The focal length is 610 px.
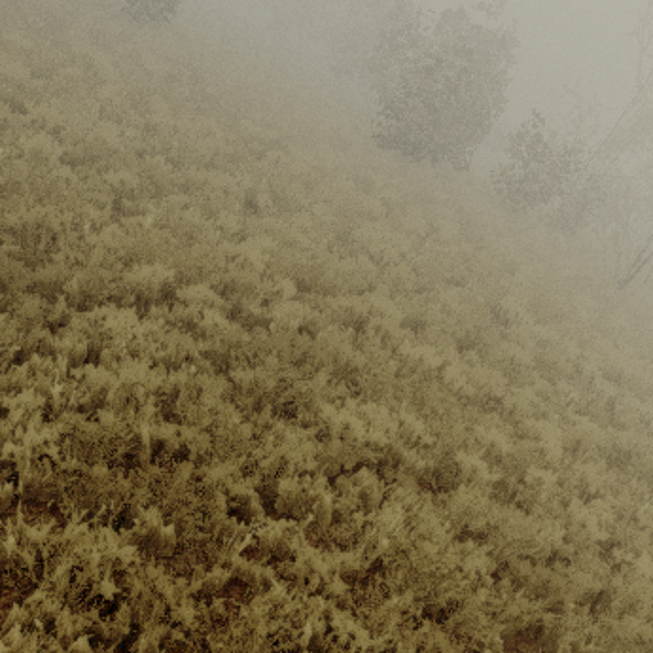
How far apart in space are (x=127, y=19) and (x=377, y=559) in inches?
954

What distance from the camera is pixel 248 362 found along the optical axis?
7154 mm

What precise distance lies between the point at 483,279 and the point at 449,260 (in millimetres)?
1368

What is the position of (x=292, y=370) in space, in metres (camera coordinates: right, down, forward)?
(-0.30, 0.45, 6.38)

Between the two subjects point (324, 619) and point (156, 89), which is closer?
point (324, 619)

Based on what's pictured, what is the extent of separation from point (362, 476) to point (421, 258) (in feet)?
25.9

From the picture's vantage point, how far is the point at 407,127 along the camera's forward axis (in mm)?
22706

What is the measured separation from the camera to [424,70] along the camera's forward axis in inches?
859

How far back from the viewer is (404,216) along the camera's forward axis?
16335 mm

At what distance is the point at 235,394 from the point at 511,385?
4657 mm

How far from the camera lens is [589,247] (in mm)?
24578

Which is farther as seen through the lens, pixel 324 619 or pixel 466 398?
pixel 466 398

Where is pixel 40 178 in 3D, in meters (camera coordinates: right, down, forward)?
(-3.58, -1.89, 8.69)

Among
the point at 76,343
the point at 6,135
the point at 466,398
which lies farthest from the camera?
the point at 6,135

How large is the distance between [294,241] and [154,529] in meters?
6.47

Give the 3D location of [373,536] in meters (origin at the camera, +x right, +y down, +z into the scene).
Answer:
(0.44, 1.86, 5.31)

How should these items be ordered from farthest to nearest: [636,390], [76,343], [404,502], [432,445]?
[636,390]
[432,445]
[76,343]
[404,502]

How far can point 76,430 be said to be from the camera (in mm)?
4994

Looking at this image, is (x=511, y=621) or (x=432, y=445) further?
(x=432, y=445)

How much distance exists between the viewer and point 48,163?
9.53 metres

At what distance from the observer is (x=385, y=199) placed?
50.5 feet

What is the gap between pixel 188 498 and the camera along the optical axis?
467 centimetres

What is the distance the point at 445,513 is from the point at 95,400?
3294mm
